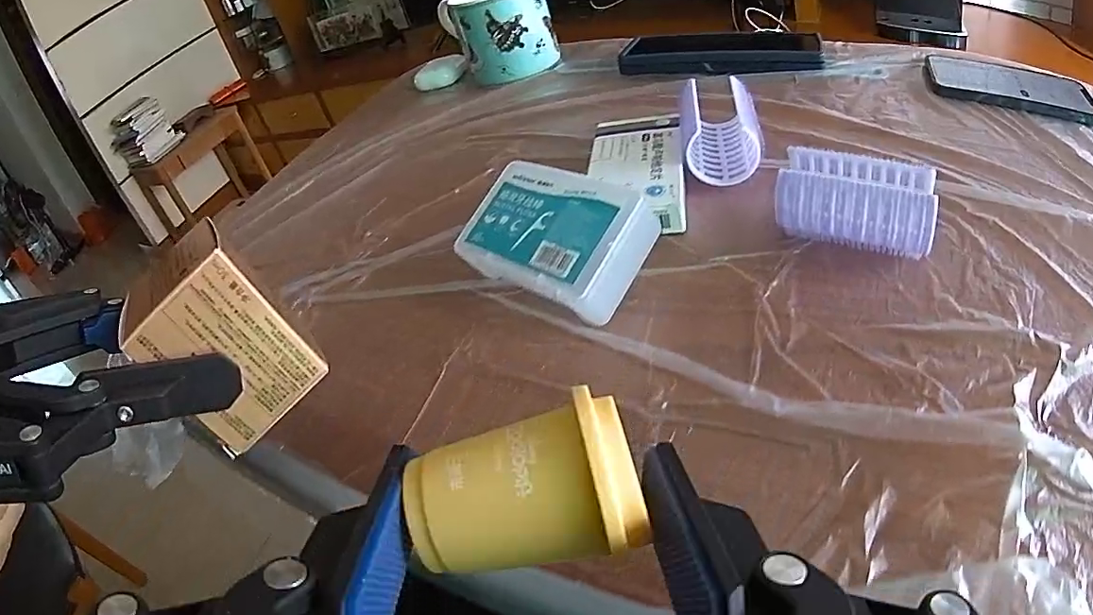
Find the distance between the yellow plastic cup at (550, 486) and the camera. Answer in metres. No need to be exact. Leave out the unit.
0.10

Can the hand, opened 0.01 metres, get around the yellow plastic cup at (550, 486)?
No

